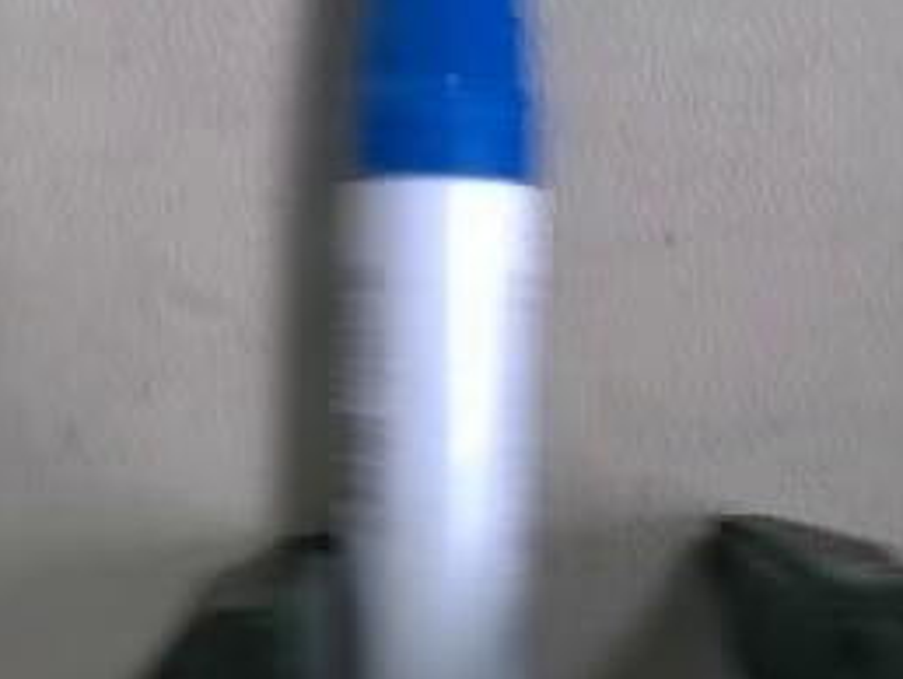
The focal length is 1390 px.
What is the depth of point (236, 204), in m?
0.10
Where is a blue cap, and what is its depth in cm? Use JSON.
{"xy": [442, 61], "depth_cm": 9.8}
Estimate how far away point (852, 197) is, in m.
0.11
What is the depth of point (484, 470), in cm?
10.5
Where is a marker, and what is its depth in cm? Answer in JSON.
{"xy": [442, 208], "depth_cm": 9.8}
